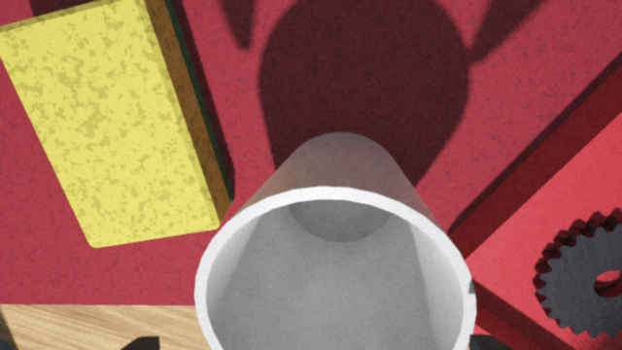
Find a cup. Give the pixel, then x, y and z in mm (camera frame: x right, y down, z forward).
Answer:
[334,261], at (10, 36, 184)

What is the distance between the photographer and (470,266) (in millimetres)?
172

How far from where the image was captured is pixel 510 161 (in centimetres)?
17.7

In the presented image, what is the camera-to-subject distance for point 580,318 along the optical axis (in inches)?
7.51

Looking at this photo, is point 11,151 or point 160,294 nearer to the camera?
point 11,151

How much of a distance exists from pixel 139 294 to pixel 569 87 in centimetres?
21.1

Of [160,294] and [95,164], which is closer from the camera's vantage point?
[95,164]

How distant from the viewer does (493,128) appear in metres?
0.172

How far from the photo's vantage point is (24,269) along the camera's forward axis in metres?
0.222

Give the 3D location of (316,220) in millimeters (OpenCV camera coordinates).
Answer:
(2, 19, 191)

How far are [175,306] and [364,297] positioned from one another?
108 mm

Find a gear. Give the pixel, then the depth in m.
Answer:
[577,278], 0.183 m

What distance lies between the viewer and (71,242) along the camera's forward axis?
0.698 ft

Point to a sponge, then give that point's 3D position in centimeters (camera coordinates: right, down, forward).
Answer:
(120, 119), at (-6.7, -2.0, 15.7)

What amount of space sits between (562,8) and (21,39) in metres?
0.184

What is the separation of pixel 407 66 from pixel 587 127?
66 millimetres

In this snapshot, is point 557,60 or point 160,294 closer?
point 557,60

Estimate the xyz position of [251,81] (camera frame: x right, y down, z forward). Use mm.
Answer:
(-23, -37, 174)

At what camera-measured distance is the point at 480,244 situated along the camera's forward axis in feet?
0.553

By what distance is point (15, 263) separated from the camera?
221mm
